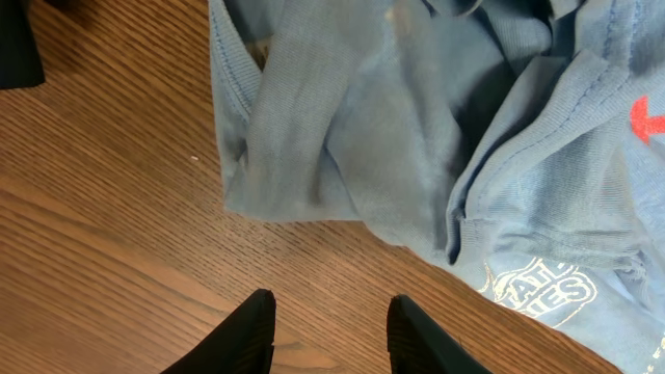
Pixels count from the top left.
the cloth at [426, 123] lateral side:
right
the cloth at [426, 123] above/below tool axis (wrist cam) (cm):
3.5 up
fingertip plane to the cloth at [426, 123] (cm):
6.8
